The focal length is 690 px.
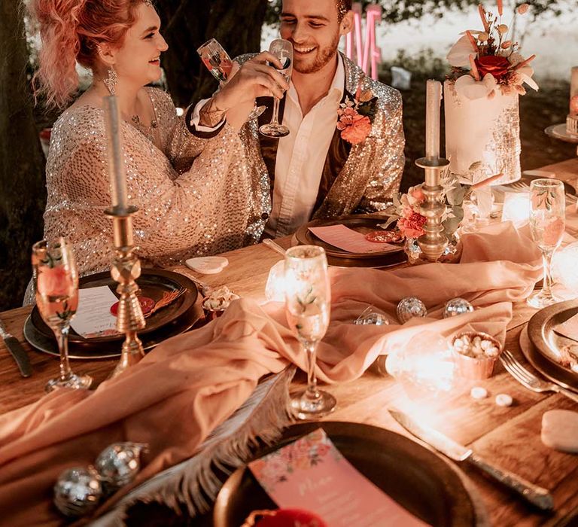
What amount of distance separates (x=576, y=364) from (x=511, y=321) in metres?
0.26

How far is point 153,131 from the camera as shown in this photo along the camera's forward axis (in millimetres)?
2412

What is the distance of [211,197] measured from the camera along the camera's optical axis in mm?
2244

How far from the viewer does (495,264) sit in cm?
150

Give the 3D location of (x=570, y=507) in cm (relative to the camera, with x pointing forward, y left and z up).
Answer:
(90, -37, -32)

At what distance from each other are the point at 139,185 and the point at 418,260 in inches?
35.1

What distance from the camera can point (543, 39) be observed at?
6496 millimetres

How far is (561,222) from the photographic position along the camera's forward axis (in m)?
1.45

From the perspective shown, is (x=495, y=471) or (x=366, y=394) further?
(x=366, y=394)

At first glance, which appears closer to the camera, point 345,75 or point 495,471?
point 495,471

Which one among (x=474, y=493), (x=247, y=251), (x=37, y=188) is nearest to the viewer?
(x=474, y=493)

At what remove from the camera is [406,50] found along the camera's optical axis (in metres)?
7.20

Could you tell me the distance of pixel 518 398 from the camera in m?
1.16

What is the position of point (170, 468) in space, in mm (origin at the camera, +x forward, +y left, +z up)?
(968, 167, -288)

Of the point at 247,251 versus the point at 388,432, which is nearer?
the point at 388,432

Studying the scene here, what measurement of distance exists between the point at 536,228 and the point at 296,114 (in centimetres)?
138

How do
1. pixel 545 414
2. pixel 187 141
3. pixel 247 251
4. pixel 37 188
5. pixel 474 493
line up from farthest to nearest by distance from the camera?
pixel 37 188
pixel 187 141
pixel 247 251
pixel 545 414
pixel 474 493

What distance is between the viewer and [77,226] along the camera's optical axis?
2.14 m

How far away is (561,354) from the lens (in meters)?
1.21

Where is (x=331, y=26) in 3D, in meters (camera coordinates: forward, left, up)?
(2.58, -0.16, 0.89)

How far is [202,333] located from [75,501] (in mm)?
405

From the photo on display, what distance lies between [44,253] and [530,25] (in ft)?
21.0

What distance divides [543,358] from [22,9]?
108 inches
